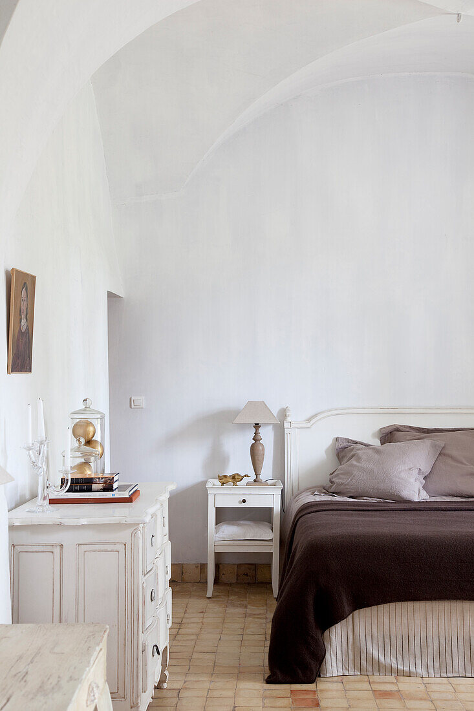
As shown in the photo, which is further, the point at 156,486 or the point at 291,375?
the point at 291,375

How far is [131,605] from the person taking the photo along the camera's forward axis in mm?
2186

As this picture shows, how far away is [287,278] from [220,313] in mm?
530

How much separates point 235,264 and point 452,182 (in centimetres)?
163

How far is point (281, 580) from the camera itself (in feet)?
11.6

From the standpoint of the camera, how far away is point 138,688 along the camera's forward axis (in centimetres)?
218

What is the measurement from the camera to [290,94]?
14.1 feet

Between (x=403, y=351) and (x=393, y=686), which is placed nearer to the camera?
(x=393, y=686)

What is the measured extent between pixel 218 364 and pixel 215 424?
424 mm

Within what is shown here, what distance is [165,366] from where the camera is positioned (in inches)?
172

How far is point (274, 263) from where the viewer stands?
14.4 feet

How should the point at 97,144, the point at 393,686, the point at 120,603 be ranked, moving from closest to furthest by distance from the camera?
1. the point at 120,603
2. the point at 393,686
3. the point at 97,144

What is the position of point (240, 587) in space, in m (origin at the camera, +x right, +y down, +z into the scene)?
(0.03, 1.55, 4.18)

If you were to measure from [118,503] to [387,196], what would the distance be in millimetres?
3000

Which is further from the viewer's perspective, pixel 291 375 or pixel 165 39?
pixel 291 375

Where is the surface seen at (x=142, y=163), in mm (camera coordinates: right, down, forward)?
(-622, -1268, 4121)

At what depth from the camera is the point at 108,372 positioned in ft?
14.4

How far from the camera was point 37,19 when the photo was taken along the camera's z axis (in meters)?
1.62

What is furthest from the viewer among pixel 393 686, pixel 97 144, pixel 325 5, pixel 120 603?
pixel 97 144

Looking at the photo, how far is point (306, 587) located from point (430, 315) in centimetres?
228

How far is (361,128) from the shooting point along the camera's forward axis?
174 inches

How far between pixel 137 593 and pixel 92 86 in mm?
2837

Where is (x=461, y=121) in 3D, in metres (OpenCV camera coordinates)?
(1.57, -1.65, 4.39)
